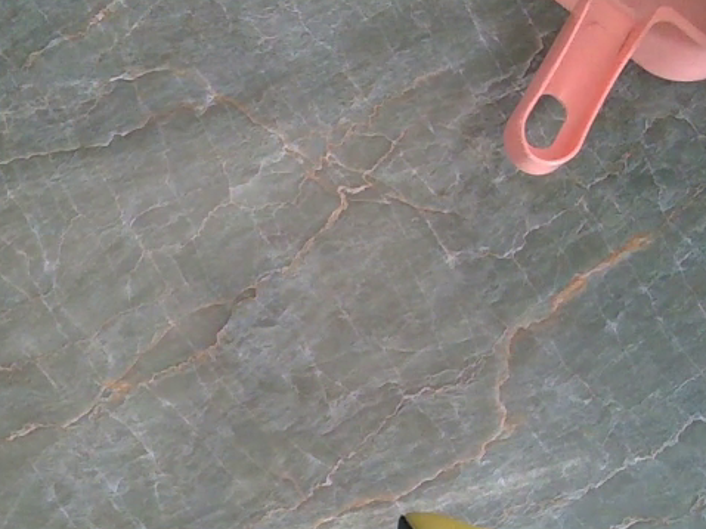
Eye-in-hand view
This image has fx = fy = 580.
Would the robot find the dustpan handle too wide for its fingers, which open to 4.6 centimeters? No
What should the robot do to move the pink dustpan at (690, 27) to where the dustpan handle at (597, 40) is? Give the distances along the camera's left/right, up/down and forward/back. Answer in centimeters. left by 3.7 / down by 0.7 / back by 0.4
